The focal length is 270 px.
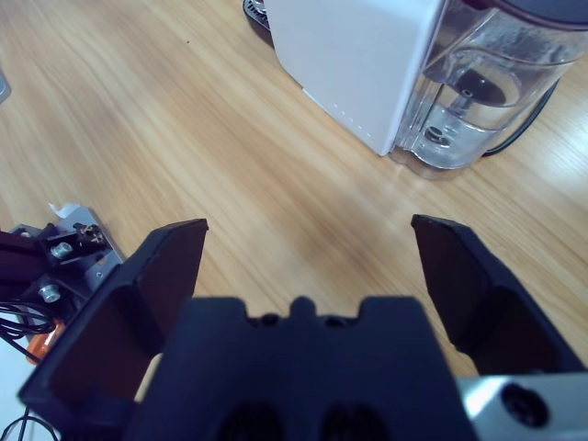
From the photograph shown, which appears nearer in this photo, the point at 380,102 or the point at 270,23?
the point at 380,102

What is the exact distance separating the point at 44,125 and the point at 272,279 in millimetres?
368

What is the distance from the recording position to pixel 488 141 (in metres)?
0.208

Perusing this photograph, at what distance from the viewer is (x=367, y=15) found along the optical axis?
6.55 inches

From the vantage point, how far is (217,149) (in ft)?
1.005

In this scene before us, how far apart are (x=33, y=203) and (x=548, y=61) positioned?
0.481m

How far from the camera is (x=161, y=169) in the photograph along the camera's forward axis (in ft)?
1.011

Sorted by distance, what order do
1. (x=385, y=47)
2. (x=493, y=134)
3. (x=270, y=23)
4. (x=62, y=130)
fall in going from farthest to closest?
(x=62, y=130) → (x=270, y=23) → (x=493, y=134) → (x=385, y=47)

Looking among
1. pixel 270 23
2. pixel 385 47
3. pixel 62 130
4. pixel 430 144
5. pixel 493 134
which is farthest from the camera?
pixel 62 130

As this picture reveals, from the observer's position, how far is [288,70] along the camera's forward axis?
309mm

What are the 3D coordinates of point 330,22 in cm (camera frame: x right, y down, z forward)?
(2.1, -15.3, 19.7)

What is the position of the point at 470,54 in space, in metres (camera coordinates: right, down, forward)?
(0.092, -0.097, 0.146)

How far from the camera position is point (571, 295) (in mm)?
231

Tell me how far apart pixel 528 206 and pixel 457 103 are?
0.472 feet

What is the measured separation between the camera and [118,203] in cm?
30.4

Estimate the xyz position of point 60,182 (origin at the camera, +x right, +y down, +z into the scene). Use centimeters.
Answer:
(-28.7, -6.1, 32.0)

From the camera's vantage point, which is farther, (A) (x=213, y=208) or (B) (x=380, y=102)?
(A) (x=213, y=208)

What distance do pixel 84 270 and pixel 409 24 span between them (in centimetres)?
34.6

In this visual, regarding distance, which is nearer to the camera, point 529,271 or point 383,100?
point 383,100

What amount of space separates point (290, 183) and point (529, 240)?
0.755 ft

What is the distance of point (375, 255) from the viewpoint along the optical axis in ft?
0.849

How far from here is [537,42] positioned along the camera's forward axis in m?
0.120

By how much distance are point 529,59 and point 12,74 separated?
0.619 m
